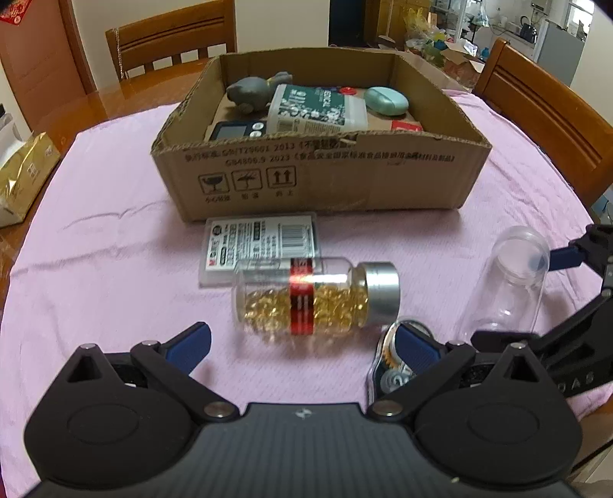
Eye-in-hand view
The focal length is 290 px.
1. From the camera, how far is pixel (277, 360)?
16.9 cm.
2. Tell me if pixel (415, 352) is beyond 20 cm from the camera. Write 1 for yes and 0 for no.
0
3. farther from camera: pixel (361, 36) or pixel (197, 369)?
Pixel (361, 36).
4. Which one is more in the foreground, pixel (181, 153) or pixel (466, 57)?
Pixel (181, 153).
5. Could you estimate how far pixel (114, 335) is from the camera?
17.1 cm.
